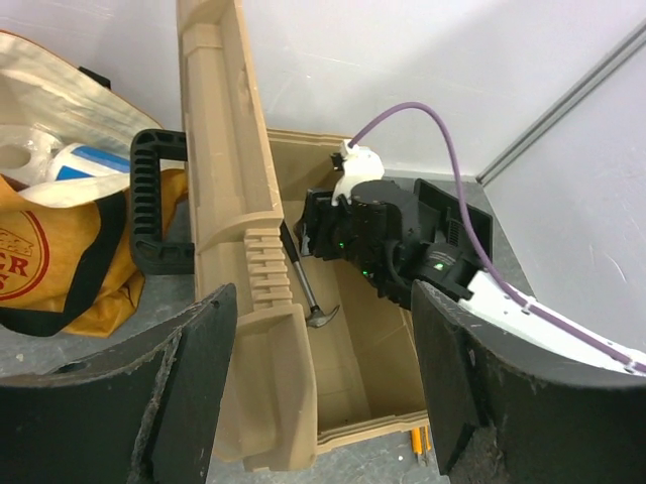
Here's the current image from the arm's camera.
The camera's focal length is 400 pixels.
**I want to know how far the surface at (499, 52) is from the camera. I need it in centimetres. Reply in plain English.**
The camera is separated from the surface at (499, 52) by 71.6 cm.

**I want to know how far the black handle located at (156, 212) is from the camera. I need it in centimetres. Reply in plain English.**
The camera is separated from the black handle located at (156, 212) by 32.1 cm.

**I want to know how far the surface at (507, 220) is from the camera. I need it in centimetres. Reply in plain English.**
The camera is separated from the surface at (507, 220) by 101.9 cm.

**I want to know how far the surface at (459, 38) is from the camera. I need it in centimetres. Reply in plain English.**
The camera is separated from the surface at (459, 38) by 66.9 cm.

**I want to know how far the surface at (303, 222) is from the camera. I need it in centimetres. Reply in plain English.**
The camera is separated from the surface at (303, 222) by 55.5 cm.

